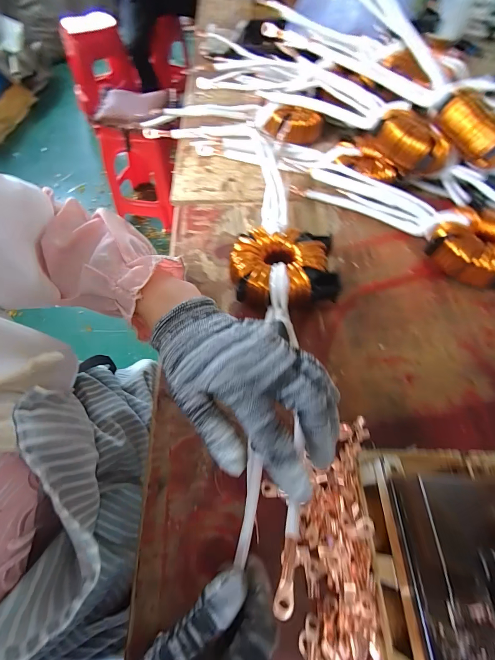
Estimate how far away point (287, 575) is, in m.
0.183
